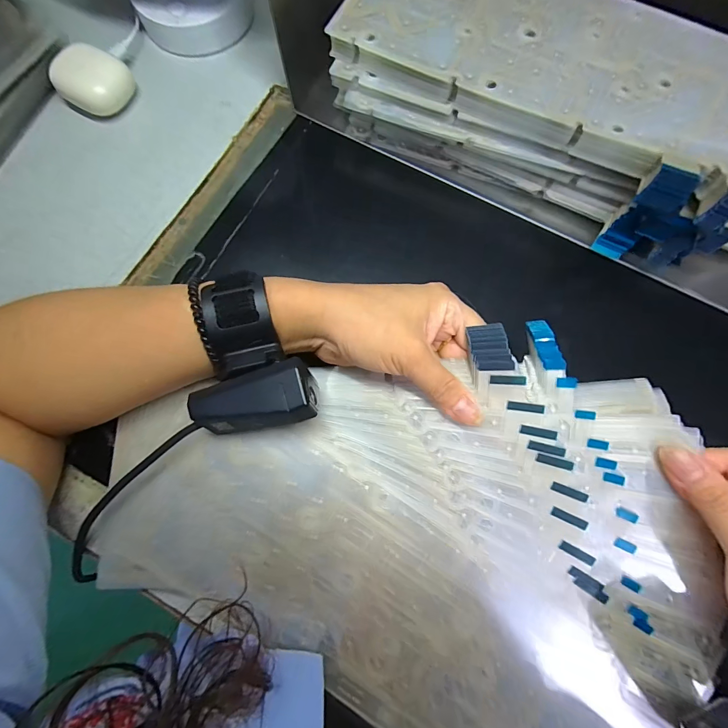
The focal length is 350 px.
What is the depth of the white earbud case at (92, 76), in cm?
28.9
